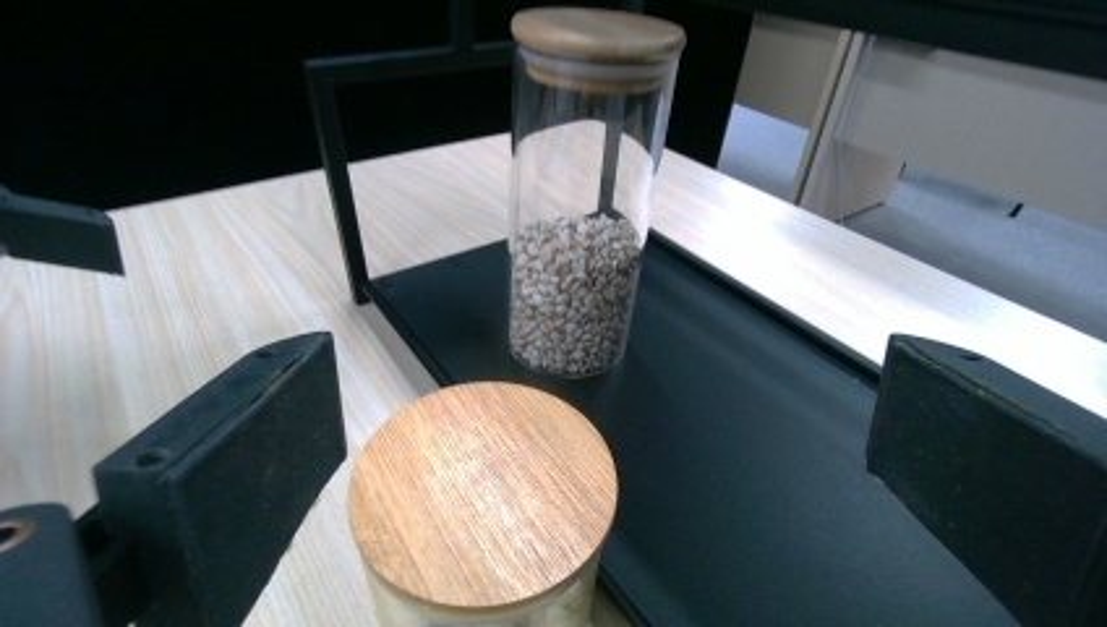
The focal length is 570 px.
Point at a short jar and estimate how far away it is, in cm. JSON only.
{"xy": [481, 521], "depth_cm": 16.9}
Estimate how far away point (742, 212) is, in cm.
57.9
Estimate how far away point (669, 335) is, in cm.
39.3
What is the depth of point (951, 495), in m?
0.08
